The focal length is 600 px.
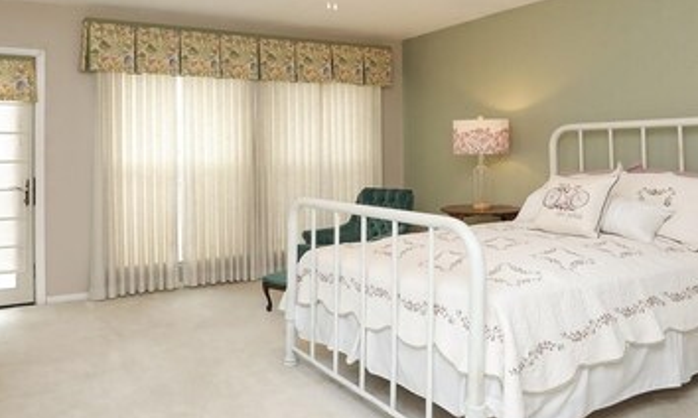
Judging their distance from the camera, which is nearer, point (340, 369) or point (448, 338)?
point (448, 338)

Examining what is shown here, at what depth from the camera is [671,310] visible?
267 cm

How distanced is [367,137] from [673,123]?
9.33 ft

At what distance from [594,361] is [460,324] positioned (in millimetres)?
547

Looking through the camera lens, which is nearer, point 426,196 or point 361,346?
point 361,346

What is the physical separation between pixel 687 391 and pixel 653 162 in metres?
1.50

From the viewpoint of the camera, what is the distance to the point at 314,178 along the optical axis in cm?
553

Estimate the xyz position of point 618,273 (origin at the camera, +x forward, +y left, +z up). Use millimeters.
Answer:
(2562, -1116, -257)

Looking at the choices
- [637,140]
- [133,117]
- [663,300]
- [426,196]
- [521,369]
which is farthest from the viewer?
[426,196]

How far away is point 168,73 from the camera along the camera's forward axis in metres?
4.71

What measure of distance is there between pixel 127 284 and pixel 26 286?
71 centimetres

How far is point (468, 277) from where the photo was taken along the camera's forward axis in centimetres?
224

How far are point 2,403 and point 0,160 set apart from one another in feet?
7.47

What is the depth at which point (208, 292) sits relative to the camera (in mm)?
4900

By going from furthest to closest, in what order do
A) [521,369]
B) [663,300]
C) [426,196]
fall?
[426,196] > [663,300] > [521,369]

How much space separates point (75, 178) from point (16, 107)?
684mm

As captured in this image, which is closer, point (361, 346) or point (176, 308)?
point (361, 346)

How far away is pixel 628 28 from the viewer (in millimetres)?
3852

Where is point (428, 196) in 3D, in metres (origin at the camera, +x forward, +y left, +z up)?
(5.81, -0.76, 0.14)

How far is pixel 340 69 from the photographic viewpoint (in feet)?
18.0

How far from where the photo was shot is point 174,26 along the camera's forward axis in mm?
4739

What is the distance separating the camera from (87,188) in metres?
4.64

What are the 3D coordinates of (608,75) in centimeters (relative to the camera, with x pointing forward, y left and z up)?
(402, -175, 90)
